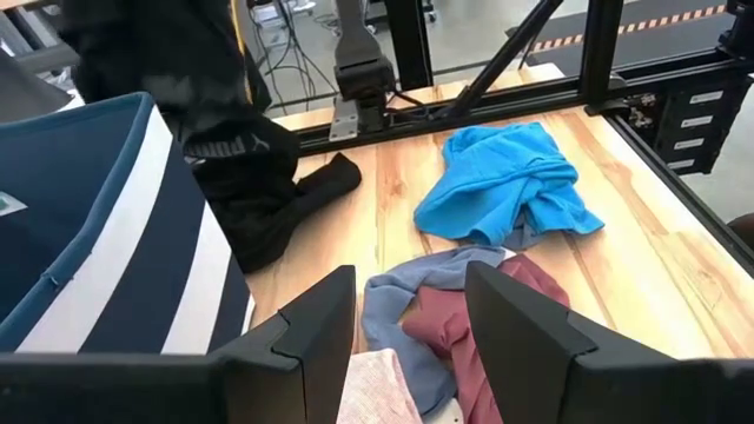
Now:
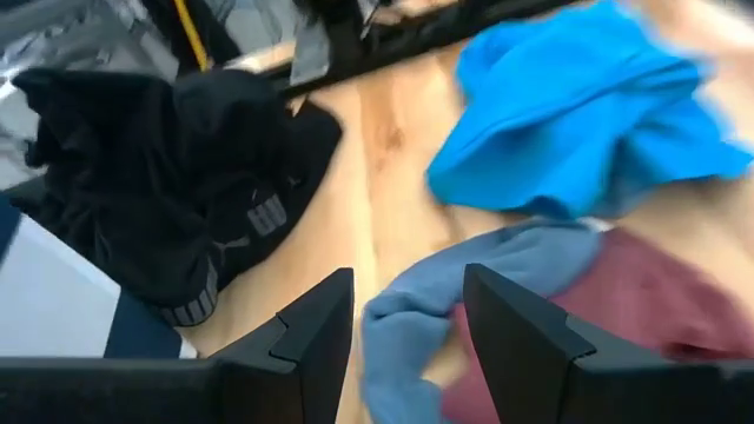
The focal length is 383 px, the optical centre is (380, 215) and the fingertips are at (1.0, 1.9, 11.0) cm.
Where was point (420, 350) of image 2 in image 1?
[396, 306]
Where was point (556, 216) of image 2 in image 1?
[486, 244]
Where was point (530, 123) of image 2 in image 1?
[477, 188]
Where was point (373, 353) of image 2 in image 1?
[370, 303]
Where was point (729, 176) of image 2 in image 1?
[581, 232]
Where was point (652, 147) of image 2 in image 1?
[540, 211]
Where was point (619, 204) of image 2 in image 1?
[522, 242]
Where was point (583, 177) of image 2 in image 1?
[501, 222]
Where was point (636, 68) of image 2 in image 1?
[538, 166]
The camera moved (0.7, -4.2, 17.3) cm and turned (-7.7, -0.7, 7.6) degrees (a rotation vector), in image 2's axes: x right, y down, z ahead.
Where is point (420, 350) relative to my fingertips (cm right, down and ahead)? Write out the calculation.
In image 1: (396, 306)
Lens distortion: small
Corrected for the turn = (396, 306) rotated by (7.7, 0.7, -7.6) degrees = (409, 250)
Shift in y = 250 - 350 = -100 px
Pixels from centre = 250 - 215 = 35 px
Depth = (focal length · move down - pixels from centre · move ahead) / shift = (383 · (-4.2) - 35 · 17.3) / (-100) = (-1608.6 - 605.5) / (-100) = -2214.1 / (-100) = 22.1 cm
Right of the camera = (x - centre x) · depth / focal length = (420 - 380) · 22.1 / 383 = 2.3 cm
Down from the camera = (y - centre y) · depth / focal length = (350 - 215) · 22.1 / 383 = 7.8 cm
Offset = (right, down, depth) - fingertips = (2.3, 7.8, 22.1) - (1.0, 1.9, 11.0) = (1.3, 5.9, 11.1) cm
Between the fingers? no
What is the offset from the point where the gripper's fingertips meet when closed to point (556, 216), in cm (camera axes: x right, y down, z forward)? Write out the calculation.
In image 1: (486, 244)
Lens distortion: small
Corrected for the turn = (486, 244) rotated by (7.7, 0.7, -7.6) degrees = (491, 178)
Shift in x = 491 - 556 = -65 px
Pixels from centre = 491 - 380 = 111 px
Depth = (focal length · move right - pixels from centre · move ahead) / shift = (383 · 0.7 - 111 · 17.3) / (-65) = (268.1 - 1920.3) / (-65) = -1652.2 / (-65) = 25.4 cm
Right of the camera = (x - centre x) · depth / focal length = (556 - 380) · 25.4 / 383 = 11.7 cm
Down from the camera = (y - centre y) · depth / focal length = (216 - 215) · 25.4 / 383 = 0.1 cm
Offset = (right, down, depth) - fingertips = (11.7, 0.1, 25.4) - (1.0, 1.9, 11.0) = (10.7, -1.8, 14.4) cm
Between the fingers? no
